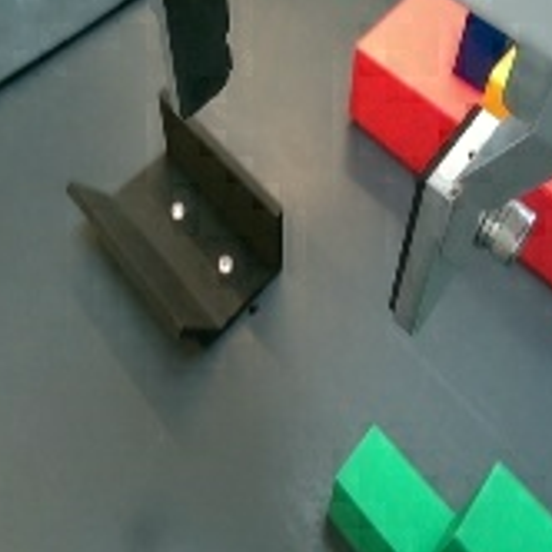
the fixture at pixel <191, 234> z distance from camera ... 36.8 centimetres.
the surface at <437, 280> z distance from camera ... 12.8 centimetres.
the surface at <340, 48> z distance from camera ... 47.0 centimetres.
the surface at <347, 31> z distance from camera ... 48.0 centimetres.
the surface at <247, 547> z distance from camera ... 28.1 centimetres.
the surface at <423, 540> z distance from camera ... 24.1 centimetres.
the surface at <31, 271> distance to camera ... 36.1 centimetres.
